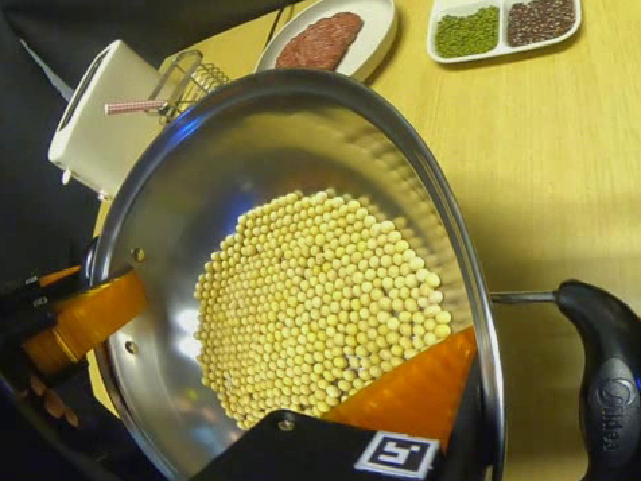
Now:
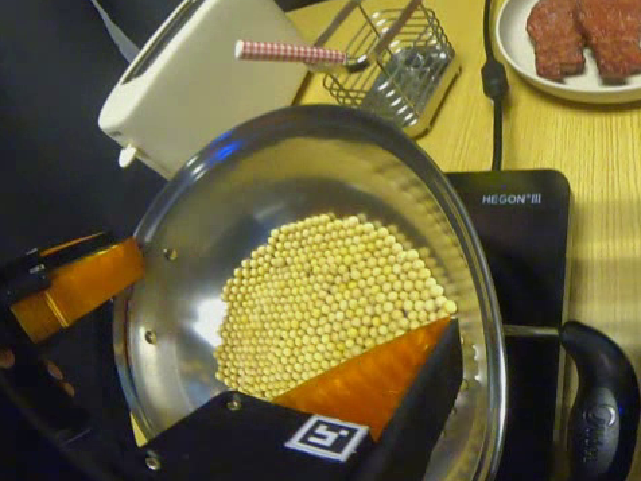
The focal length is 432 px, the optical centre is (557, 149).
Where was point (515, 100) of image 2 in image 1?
hidden
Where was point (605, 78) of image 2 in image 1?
hidden
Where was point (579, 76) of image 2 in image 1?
hidden
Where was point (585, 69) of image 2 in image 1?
hidden
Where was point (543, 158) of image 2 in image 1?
hidden
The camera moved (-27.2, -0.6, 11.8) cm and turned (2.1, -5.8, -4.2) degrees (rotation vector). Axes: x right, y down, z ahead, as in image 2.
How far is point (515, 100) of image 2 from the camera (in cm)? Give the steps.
Same point in image 1: hidden, so can't triangulate
Depth by eye ≈ 35.5 cm
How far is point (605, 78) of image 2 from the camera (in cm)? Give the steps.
Same point in image 1: hidden, so can't triangulate
Depth by eye ≈ 34.0 cm
